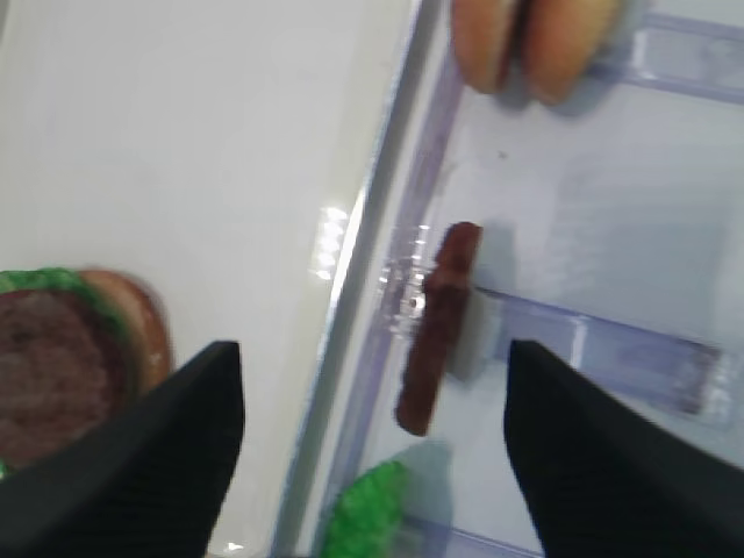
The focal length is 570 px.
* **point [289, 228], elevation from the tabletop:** 0mm.
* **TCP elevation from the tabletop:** 175mm.
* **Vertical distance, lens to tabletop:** 294mm.
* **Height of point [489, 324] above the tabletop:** 40mm.
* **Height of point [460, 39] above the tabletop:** 73mm.
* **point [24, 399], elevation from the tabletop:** 41mm.
